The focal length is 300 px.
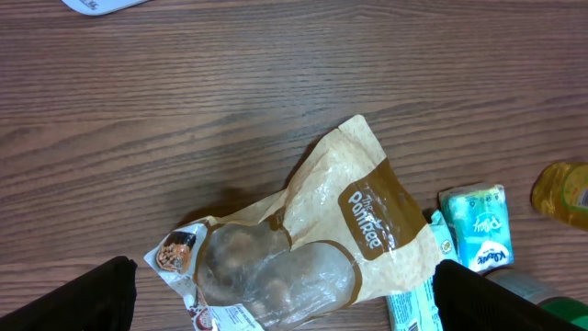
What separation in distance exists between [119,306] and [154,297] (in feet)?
0.71

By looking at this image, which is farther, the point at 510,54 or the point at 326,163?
the point at 510,54

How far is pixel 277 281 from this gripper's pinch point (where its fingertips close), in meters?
0.14

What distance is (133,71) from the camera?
0.26 metres

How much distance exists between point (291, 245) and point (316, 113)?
0.12 m

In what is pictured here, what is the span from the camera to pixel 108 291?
81 mm

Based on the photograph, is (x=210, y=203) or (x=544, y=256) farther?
(x=544, y=256)

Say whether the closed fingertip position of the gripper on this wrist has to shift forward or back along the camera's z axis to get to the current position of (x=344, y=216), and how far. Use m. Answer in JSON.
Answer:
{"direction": "forward", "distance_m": 0.137}

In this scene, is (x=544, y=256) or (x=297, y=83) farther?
(x=544, y=256)

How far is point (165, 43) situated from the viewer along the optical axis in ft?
0.85

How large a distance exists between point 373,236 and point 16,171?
310mm

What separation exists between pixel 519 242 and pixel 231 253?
28.3cm

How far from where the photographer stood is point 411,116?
279 millimetres

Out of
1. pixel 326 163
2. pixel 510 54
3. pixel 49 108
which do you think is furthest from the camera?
pixel 510 54

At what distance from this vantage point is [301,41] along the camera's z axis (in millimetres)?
268

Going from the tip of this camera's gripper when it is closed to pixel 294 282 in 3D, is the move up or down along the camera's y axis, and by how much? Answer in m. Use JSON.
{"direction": "down", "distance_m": 0.055}

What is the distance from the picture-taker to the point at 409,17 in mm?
273

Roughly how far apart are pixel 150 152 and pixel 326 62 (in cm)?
17.8

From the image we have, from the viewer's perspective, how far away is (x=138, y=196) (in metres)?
0.27

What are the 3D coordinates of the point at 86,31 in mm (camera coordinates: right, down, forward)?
(-176, -114, 254)

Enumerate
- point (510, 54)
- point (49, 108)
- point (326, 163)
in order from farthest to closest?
point (510, 54)
point (49, 108)
point (326, 163)

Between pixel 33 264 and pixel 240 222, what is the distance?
7.62 inches

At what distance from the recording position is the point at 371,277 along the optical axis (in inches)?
9.77

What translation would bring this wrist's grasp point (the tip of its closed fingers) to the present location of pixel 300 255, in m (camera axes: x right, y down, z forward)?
(0.007, 0.034, 0.131)

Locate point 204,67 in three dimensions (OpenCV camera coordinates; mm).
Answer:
(-77, -85, 263)

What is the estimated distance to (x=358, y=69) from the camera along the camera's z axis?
273mm

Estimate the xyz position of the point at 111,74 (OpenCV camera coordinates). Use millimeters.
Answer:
(-157, -78, 257)
